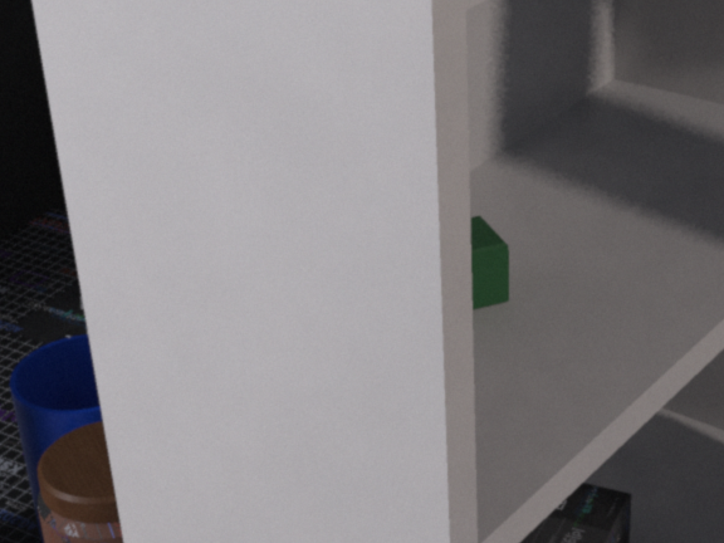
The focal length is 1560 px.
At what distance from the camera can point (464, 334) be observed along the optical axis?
49.0 cm

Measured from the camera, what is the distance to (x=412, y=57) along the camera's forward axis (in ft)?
1.441

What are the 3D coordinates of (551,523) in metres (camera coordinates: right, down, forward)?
(0.098, 0.131, 0.812)

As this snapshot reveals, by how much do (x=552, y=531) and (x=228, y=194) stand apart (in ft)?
1.185

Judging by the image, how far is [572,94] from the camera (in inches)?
33.49

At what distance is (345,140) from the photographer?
0.470 metres

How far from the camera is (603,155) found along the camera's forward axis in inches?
31.42

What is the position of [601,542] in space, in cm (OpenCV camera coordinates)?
(12.2, 13.8, 79.7)

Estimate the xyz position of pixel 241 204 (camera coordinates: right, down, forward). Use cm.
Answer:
(-3.9, -2.2, 51.4)

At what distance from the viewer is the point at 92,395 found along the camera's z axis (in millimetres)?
919

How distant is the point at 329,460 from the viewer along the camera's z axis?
0.542 meters

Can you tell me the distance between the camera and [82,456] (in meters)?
0.740

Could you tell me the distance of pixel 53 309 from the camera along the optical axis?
1.139 metres
